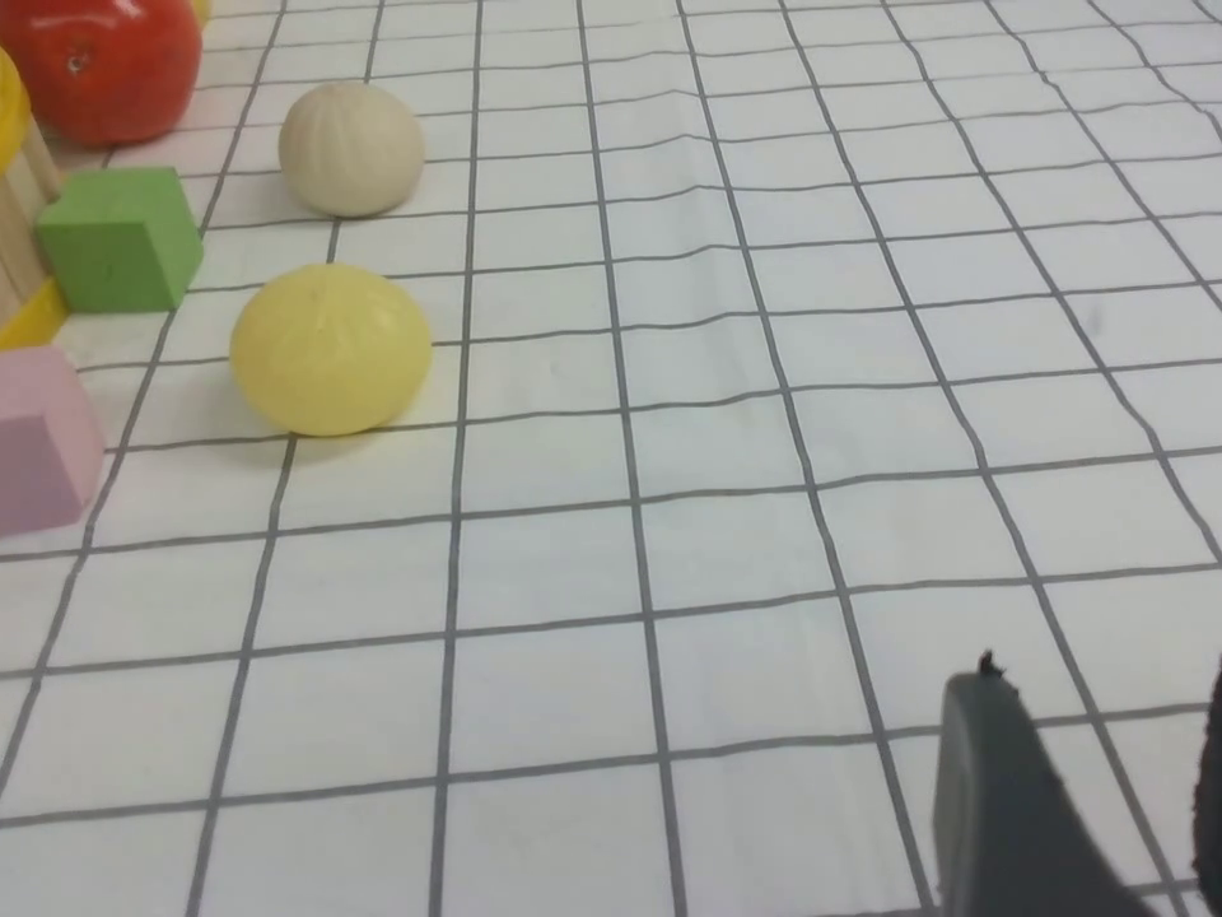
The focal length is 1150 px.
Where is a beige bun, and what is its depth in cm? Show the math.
Location: (351, 148)
Edges: (279, 149), (425, 149)
Size in the image = 425 − 279 = 146 px
Actual size ≈ 5.2 cm
Distance from the camera = focal length × actual size / size in the image = 1150 × 5.2 / 146 = 41.0 cm
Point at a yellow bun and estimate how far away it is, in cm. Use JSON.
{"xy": [332, 350], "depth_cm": 31.6}
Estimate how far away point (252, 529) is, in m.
0.313
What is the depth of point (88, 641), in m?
0.286
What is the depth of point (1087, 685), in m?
0.269
